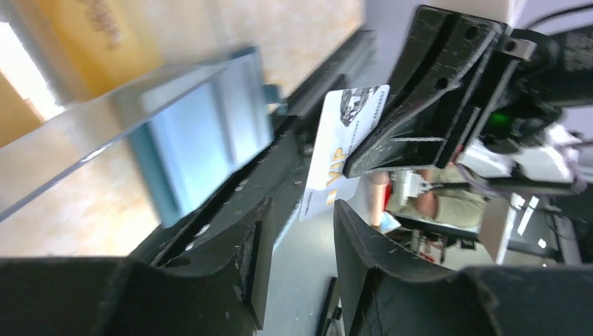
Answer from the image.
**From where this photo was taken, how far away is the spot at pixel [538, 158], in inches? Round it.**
approx. 15 in

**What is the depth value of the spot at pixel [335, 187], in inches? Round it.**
approx. 8 in

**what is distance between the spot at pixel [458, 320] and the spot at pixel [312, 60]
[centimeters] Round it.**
approx. 42 cm

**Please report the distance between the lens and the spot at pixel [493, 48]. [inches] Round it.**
approx. 7 in

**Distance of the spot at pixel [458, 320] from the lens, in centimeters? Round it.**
approx. 3 cm

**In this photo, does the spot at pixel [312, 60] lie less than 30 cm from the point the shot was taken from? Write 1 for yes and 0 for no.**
0

